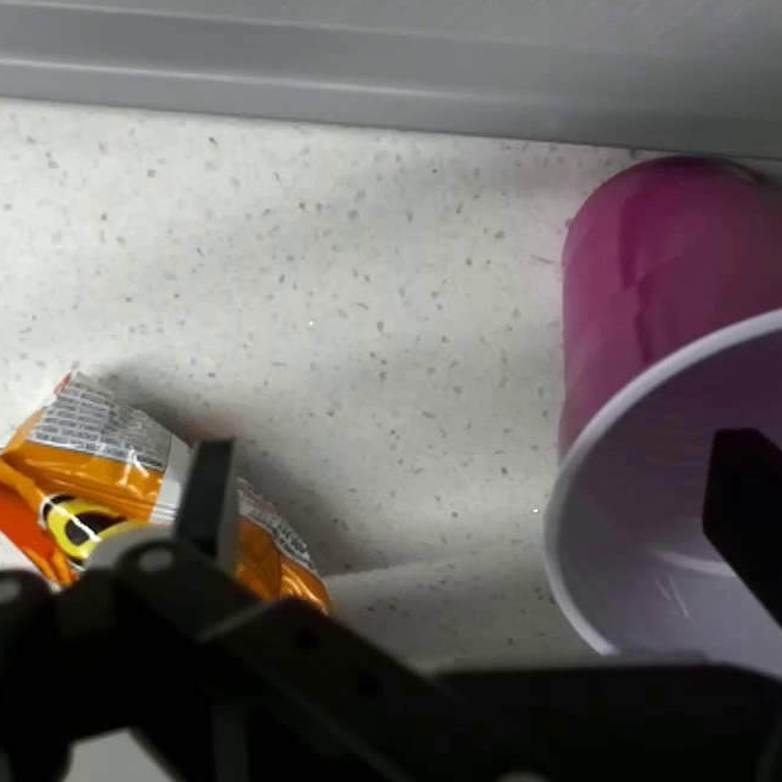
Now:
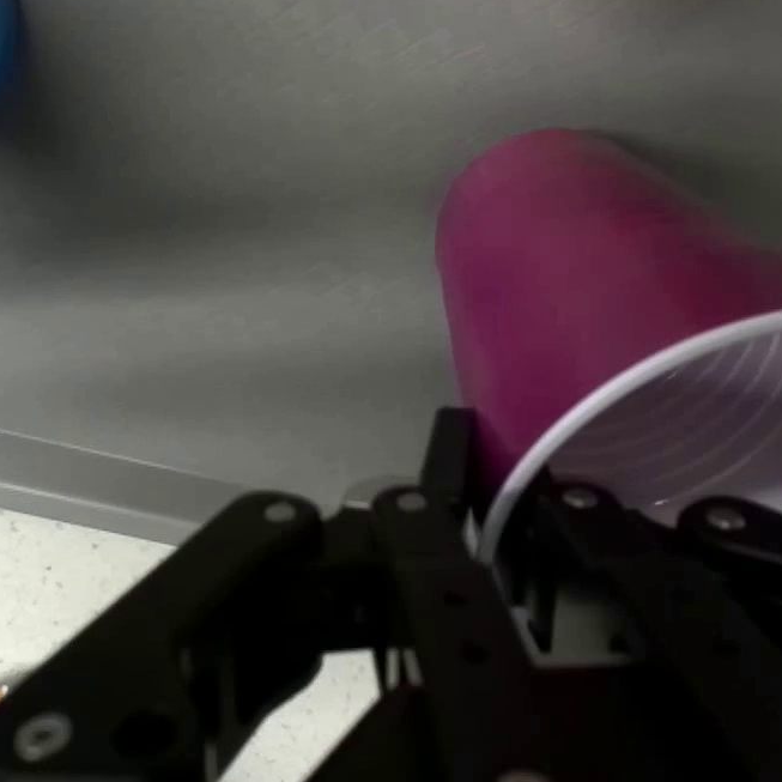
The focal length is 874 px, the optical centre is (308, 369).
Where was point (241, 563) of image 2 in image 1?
on the gripper
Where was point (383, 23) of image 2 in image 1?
out of view
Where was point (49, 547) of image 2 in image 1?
[98, 185]
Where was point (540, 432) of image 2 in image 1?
moved
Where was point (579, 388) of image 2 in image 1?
moved
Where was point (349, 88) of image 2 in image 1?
out of view
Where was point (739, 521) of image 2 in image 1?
on the gripper
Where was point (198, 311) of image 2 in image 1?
out of view
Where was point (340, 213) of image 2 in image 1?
out of view
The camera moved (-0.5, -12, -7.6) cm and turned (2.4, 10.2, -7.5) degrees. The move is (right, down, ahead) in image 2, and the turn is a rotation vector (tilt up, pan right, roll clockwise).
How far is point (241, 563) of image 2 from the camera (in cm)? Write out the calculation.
Match in image 1: it moves with the camera, so can't triangulate
Estimated depth ≈ 11.1 cm
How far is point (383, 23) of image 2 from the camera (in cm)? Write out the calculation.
Match in image 1: out of view, so can't triangulate
Estimated depth ≈ 22.8 cm
